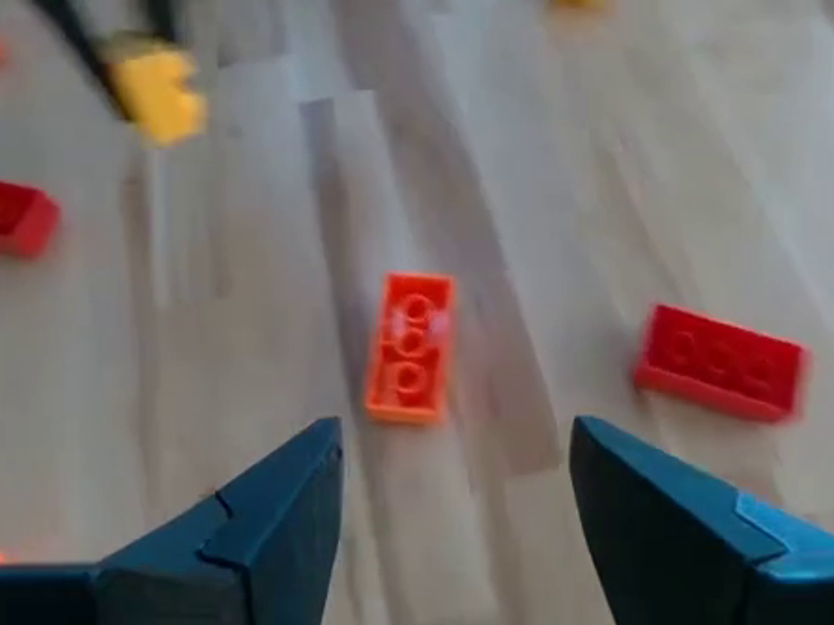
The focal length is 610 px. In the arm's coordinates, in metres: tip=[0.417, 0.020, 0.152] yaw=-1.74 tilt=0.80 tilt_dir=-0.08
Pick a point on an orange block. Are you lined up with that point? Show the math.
Orange block: pixel (410, 347)
Going straight down, the gripper lands at: (464, 544)
Gap right in the picture ≈ -0.021 m
Gap up in the picture ≈ 0.082 m
Picture right, in the arm's axes = (cos(yaw), sin(yaw)) = (cos(-1.74), sin(-1.74)) = (-0.168, -0.986)
Picture up, in the arm's axes = (-sin(yaw), cos(yaw)) = (0.986, -0.168)
Move = gap right × picture right + gap up × picture up = -0.021 × (-0.168, -0.986) + 0.082 × (0.986, -0.168) = (0.084, 0.007) m
New position = tip + move = (0.417, 0.020) + (0.084, 0.007) = (0.501, 0.027) m
Length of the move = √(0.084² + 0.007²) = 0.084 m
Lined up (within 0.02 m)? 0.084 ≥ 0.02, so no
